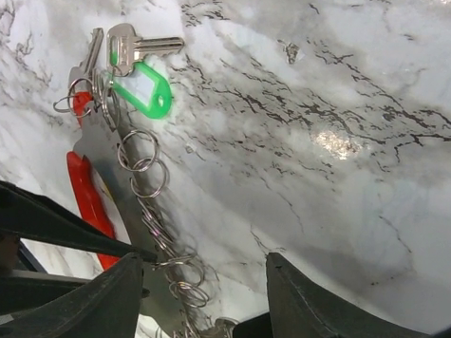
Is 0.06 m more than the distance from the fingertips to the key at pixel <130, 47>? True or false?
False.
